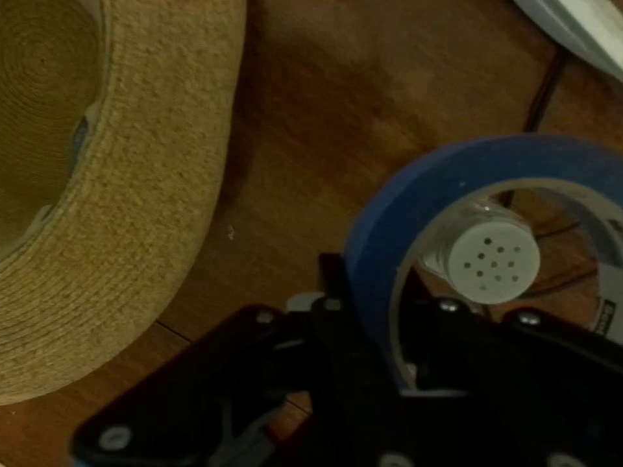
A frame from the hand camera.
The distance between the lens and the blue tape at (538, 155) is 144 millimetres.
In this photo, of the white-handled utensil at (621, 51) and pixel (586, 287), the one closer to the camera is the white-handled utensil at (621, 51).
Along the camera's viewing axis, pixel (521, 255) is 186 millimetres out.
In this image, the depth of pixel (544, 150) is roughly 144 millimetres.
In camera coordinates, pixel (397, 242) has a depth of 144 millimetres.
